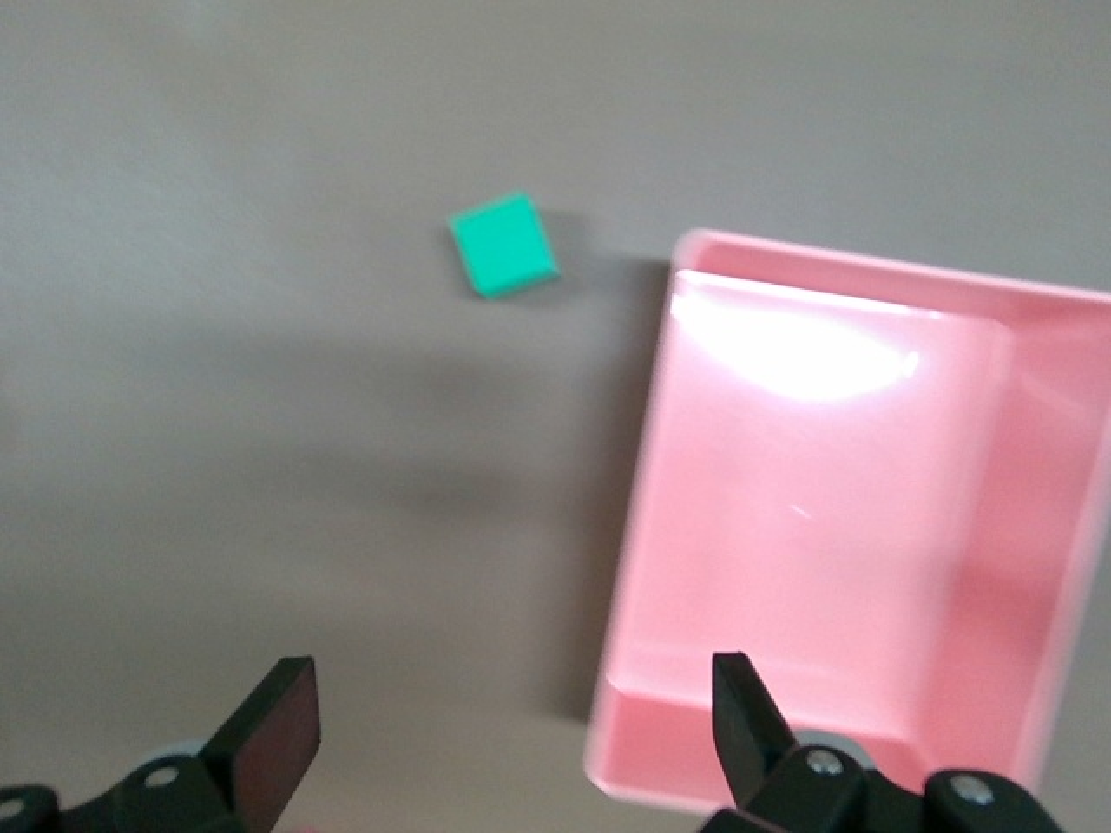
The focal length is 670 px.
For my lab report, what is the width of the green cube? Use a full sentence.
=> The green cube is roughly 5.1 cm across.
